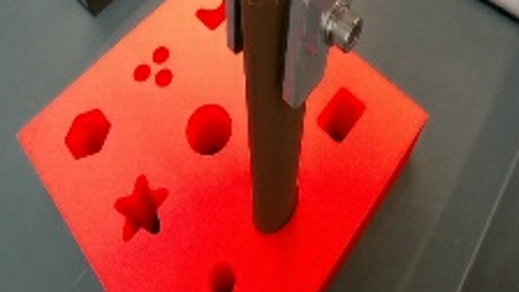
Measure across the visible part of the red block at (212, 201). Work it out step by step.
Physical span ≈ 23.6 cm
Endpoints: (54, 101), (330, 276)
Apparent span = √((330 − 54)² + (276 − 101)²) = 327 px
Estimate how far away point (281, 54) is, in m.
0.135
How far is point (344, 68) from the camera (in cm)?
29.4
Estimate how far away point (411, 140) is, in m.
0.262
